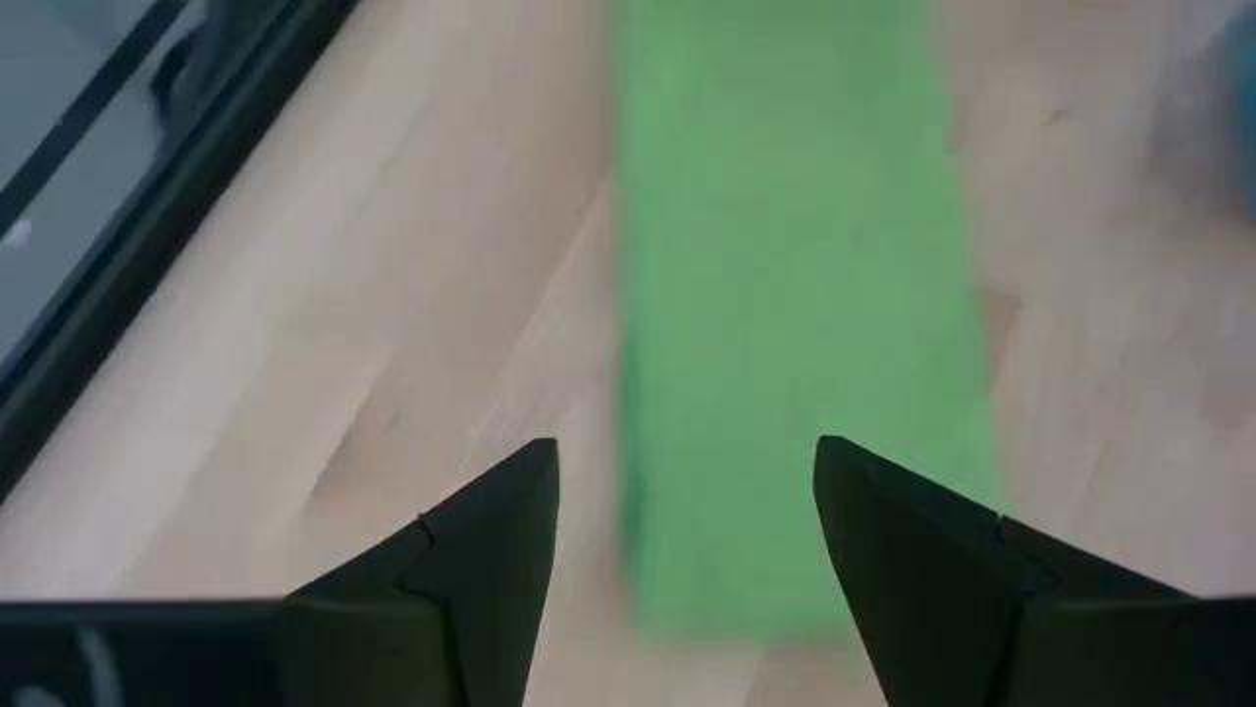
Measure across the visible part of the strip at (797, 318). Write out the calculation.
True span ≈ 14.9 cm
Opposite edges: (623, 320), (976, 317)
Apparent span = √((976 - 623)² + (320 - 317)²) = 353 px
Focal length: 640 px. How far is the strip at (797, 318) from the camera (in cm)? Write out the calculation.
Distance from the camera = focal length × true span / apparent span = 640 × 14.9 / 353 = 27.0 cm
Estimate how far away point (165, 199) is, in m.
0.28
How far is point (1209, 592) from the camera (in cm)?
23.4
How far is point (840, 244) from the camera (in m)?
0.28
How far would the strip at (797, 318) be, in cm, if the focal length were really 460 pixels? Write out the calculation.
Distance from the camera = focal length × true span / apparent span = 460 × 14.9 / 353 = 19.4 cm
